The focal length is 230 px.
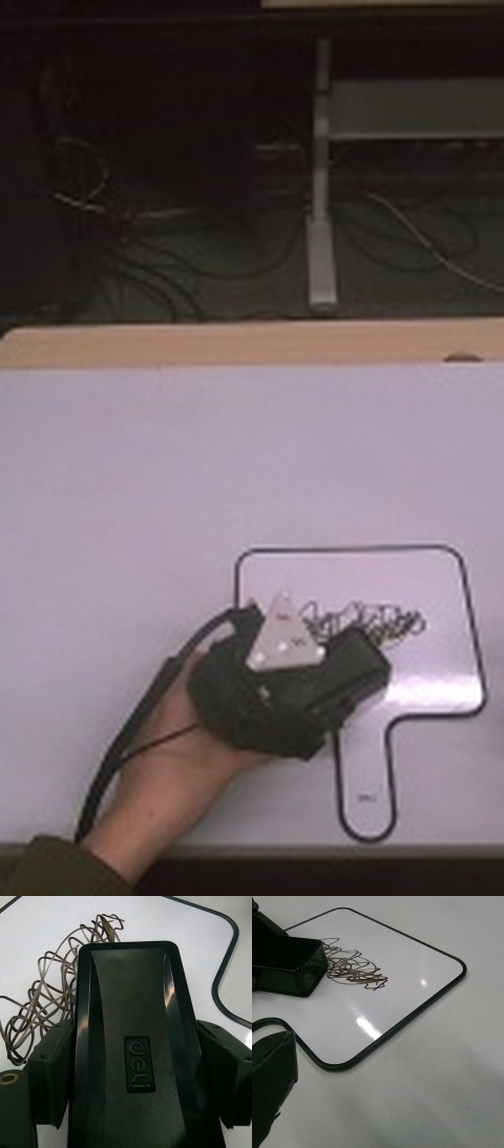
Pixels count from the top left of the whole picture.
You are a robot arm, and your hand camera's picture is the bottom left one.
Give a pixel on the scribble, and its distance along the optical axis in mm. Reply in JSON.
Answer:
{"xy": [44, 1001], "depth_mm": 130}

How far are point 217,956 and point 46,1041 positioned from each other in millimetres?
125

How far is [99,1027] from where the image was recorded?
0.267ft

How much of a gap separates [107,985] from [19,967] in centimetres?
8.2

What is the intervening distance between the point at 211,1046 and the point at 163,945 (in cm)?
5.0

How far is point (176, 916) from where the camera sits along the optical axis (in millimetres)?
169

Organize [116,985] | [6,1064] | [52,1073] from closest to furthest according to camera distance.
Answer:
1. [52,1073]
2. [116,985]
3. [6,1064]

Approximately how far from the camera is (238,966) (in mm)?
151

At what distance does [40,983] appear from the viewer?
0.135m

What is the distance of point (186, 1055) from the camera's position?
3.08 inches

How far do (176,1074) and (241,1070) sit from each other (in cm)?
1.9

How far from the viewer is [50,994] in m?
0.132

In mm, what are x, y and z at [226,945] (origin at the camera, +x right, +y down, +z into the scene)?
(67, -51, 157)

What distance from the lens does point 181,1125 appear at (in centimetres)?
6.8

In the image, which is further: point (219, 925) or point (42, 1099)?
point (219, 925)

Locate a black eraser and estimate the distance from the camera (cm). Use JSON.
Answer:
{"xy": [138, 1043], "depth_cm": 7.9}

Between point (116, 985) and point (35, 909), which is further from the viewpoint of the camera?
point (35, 909)

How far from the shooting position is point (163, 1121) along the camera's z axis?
0.222ft

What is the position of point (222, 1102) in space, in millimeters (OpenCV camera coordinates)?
(30, 25, 72)
